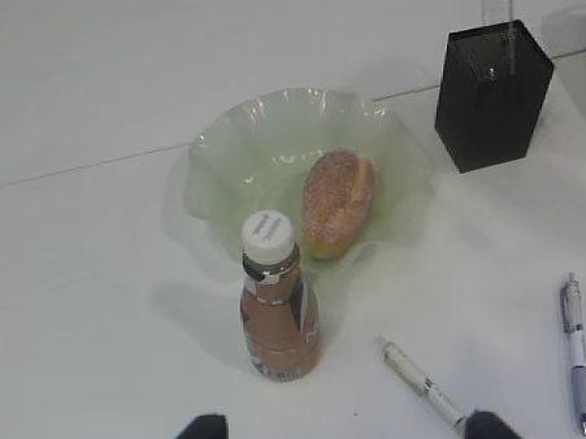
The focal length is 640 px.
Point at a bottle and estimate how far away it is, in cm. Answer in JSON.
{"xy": [277, 305], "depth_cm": 42.8}
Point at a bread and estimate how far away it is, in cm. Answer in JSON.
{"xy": [341, 185], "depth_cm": 54.6}
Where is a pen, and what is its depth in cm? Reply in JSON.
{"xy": [572, 305], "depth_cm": 53.6}
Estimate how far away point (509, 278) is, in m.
0.564
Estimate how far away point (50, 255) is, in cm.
58.9
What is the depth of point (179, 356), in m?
0.529
